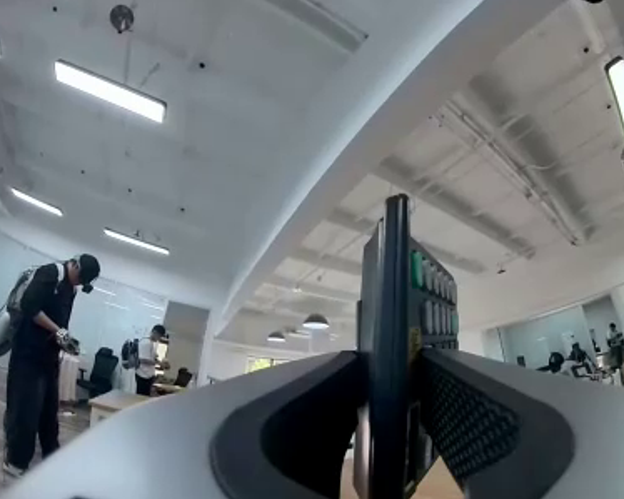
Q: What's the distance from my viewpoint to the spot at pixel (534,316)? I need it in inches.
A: Approximately 173.6 in.
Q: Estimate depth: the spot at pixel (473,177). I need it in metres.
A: Approximately 3.068 m.
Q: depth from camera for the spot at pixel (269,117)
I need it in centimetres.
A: Approximately 286.7 cm.
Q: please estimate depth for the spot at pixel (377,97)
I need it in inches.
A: Approximately 40.7 in.
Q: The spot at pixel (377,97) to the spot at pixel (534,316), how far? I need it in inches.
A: Approximately 252.9 in.
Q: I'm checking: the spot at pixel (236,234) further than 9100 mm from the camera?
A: No.
